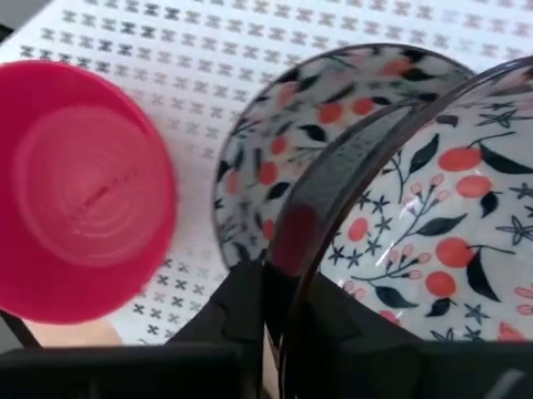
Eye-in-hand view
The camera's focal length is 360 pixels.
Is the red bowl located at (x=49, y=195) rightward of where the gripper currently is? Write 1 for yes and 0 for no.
0
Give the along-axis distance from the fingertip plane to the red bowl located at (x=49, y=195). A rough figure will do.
Approximately 10 cm
